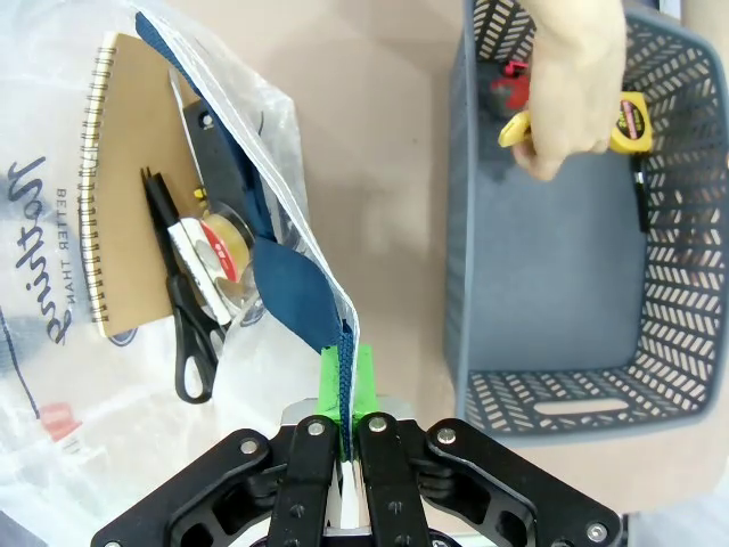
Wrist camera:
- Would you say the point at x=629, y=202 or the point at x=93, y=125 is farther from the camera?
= point at x=629, y=202
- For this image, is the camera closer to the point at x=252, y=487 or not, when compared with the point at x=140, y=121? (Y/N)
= Y
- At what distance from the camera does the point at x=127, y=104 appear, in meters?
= 0.232
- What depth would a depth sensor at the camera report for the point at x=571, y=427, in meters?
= 0.258
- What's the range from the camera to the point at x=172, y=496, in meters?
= 0.078
